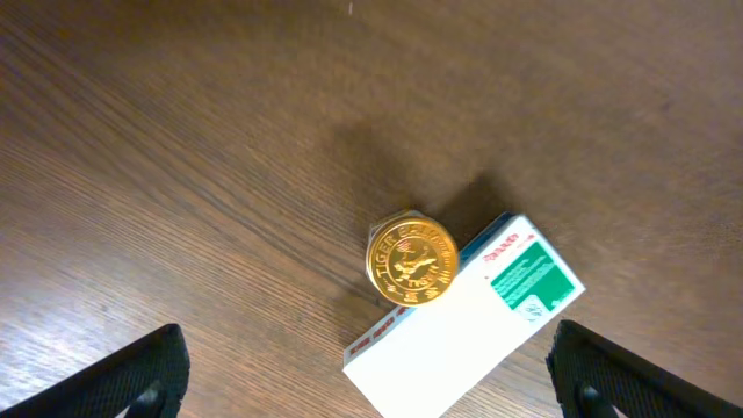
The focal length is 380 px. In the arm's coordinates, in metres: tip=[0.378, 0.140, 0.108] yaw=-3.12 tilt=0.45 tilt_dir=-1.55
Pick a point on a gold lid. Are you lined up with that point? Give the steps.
Gold lid: pixel (411, 253)
Going straight down, the gripper lands at: (370, 285)
Offset right in the image ≈ 0.018 m
Offset up in the image ≈ 0.015 m
Image right, in the arm's axes = (cos(yaw), sin(yaw)) = (cos(-3.12), sin(-3.12)) = (-1.000, -0.022)
Image up, in the arm's axes = (-sin(yaw), cos(yaw)) = (0.022, -1.000)
Move = offset right × image right + offset up × image up = 0.018 × (-1.000, -0.022) + 0.015 × (0.022, -1.000) = (-0.018, -0.015) m
Target = tip + move = (0.378, 0.140) + (-0.018, -0.015) = (0.360, 0.125) m
Length of the move = √((-0.018)² + (-0.015)²) = 0.023 m
Lined up (within 0.02 m)? 0.023 ≥ 0.02, so no
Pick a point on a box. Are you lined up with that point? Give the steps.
Box: pixel (437, 344)
Going straight down, the gripper lands at: (370, 285)
Offset right in the image ≈ 0.034 m
Offset up in the image ≈ -0.034 m
Image right, in the arm's axes = (cos(yaw), sin(yaw)) = (cos(-3.12), sin(-3.12)) = (-1.000, -0.022)
Image up, in the arm's axes = (-sin(yaw), cos(yaw)) = (0.022, -1.000)
Move = offset right × image right + offset up × image up = 0.034 × (-1.000, -0.022) + (-0.034) × (0.022, -1.000) = (-0.035, 0.033) m
Target = tip + move = (0.378, 0.140) + (-0.035, 0.033) = (0.343, 0.173) m
Length of the move = √((-0.035)² + 0.033²) = 0.048 m
Lined up (within 0.02 m)? 0.048 ≥ 0.02, so no
